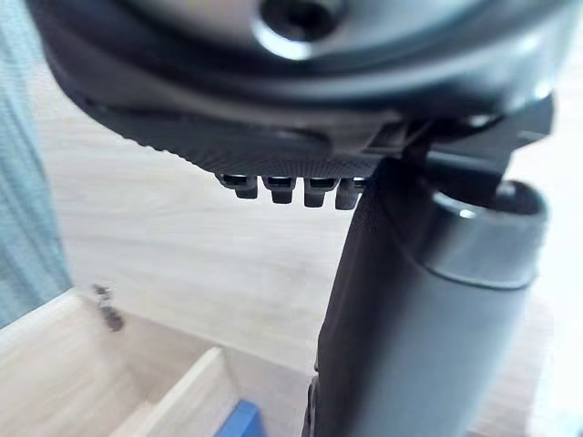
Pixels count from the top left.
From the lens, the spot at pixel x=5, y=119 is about 19in away.
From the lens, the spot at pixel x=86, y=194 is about 17in away.
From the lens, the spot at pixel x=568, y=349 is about 8in away.
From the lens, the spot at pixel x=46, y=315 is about 21in away.
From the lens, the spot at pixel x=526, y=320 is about 8in away.
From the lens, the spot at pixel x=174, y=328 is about 16in away.
